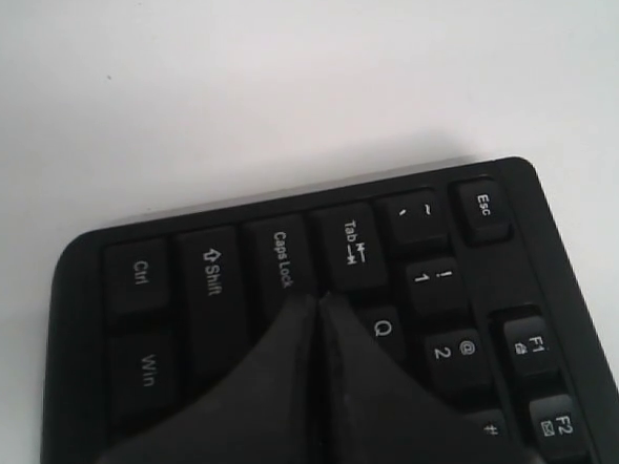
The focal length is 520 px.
The estimated depth of the spot at <261, 113> from the camera is 17.4 centimeters.
Out of the spot at <510, 429> and the spot at <8, 253>, closest to the camera is the spot at <510, 429>.
Looking through the camera, the spot at <374, 225> is about 14.0 centimeters away.
The picture puts the spot at <118, 355> at a depth of 13.0 centimeters.
